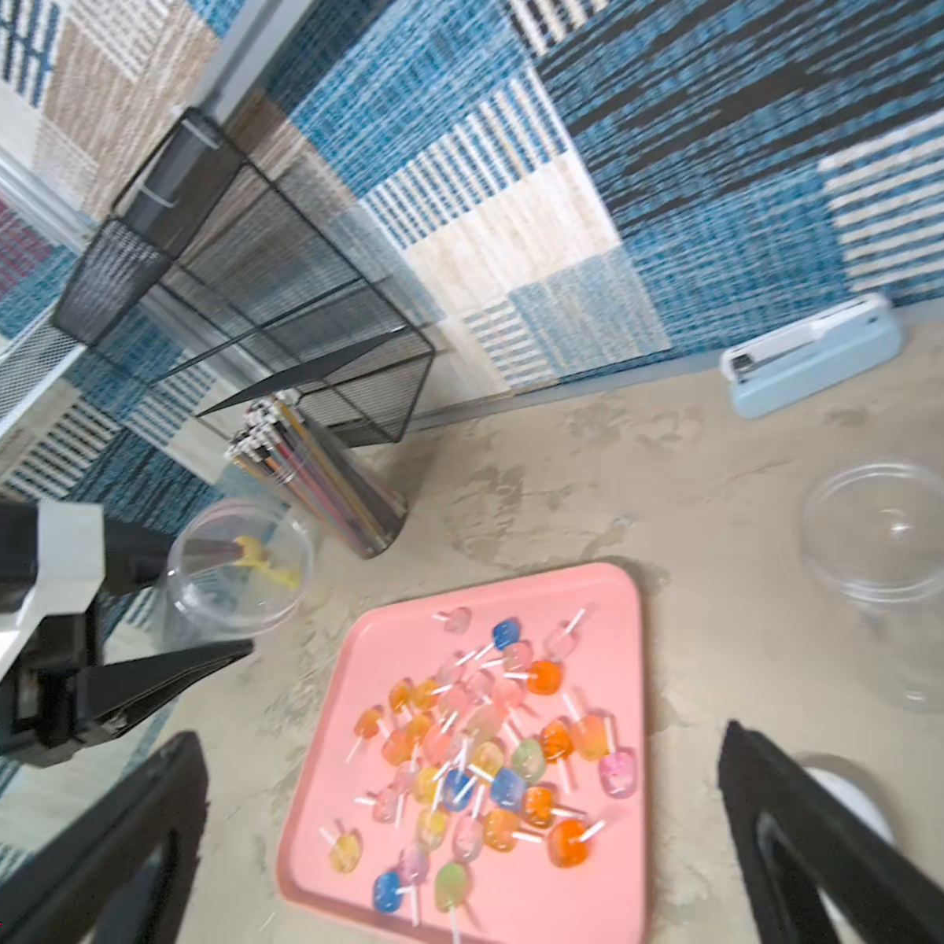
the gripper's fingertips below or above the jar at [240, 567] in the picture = Below.
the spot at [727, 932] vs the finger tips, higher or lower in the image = Lower.
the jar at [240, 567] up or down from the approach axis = Down.
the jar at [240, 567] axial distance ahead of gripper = 0.147 m.
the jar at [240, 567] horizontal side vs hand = Left.
